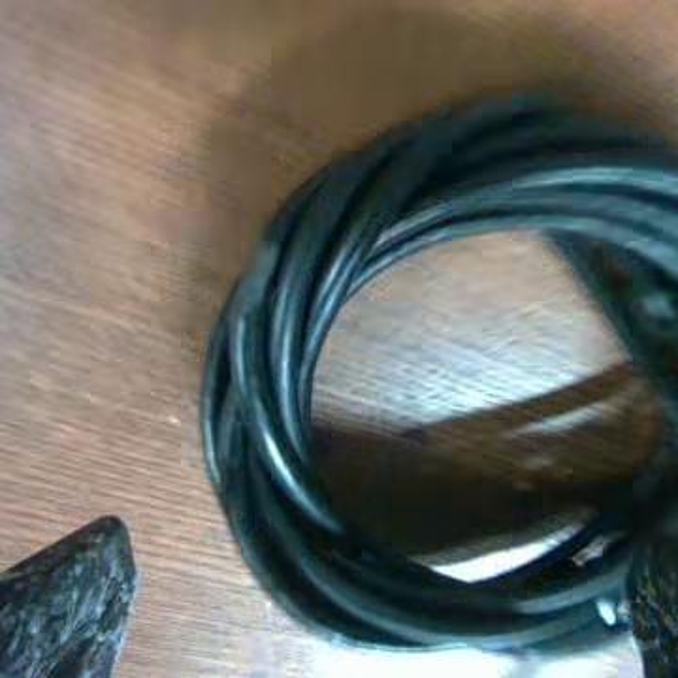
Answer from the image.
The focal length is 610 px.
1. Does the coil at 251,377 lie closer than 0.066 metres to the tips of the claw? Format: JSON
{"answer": true}
